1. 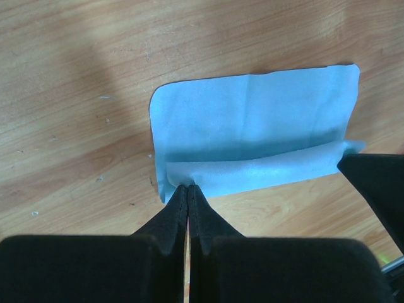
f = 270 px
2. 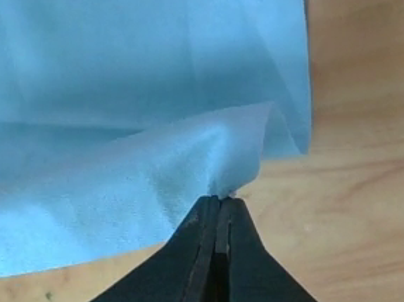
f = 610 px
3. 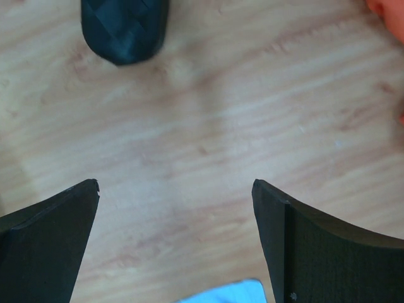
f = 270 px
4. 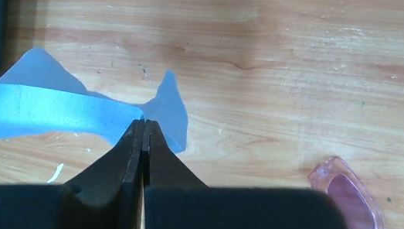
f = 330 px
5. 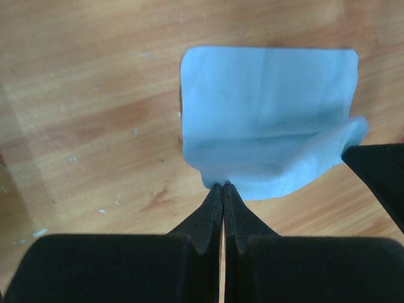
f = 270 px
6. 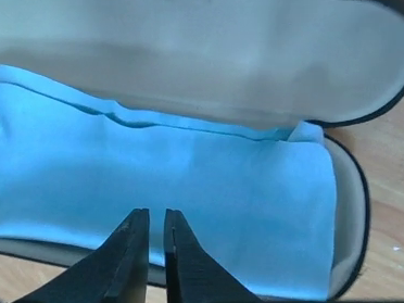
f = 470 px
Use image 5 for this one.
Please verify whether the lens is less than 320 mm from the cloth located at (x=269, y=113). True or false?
True.
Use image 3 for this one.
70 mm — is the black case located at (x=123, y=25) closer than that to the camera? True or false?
False.
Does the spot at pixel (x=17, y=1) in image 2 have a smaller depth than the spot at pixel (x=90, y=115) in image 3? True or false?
True.
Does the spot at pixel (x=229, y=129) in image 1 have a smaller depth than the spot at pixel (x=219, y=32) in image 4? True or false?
True.
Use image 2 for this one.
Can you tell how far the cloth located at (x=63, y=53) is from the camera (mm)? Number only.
171
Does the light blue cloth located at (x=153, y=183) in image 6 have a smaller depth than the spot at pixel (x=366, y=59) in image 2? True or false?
False.
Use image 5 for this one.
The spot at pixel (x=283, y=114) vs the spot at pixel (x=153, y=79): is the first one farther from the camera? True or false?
True.
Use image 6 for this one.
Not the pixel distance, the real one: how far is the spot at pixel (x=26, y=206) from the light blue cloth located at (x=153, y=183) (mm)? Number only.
48
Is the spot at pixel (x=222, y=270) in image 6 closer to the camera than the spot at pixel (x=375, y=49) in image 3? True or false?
True.
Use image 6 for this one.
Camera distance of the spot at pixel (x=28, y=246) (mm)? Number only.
167
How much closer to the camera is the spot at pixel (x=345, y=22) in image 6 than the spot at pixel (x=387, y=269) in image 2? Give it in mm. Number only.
38
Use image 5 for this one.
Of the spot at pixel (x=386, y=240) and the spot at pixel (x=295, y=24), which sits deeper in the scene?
spot at pixel (x=295, y=24)
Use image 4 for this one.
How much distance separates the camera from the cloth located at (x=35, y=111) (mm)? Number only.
149
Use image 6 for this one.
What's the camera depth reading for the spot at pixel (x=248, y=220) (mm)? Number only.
164
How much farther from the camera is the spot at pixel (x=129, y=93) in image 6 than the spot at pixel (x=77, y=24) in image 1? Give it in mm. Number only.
59
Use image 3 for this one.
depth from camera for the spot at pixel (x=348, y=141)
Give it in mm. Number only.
246
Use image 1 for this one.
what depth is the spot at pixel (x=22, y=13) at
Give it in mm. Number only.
103
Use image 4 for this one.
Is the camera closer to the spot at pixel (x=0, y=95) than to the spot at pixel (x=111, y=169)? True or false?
False.
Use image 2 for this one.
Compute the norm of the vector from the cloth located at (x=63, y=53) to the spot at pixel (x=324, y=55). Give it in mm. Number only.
72
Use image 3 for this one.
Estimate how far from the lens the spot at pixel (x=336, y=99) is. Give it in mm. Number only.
236
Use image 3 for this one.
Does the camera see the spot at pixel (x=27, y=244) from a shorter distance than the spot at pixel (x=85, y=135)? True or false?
True.
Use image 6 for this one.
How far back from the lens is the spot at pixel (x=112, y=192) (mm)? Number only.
171
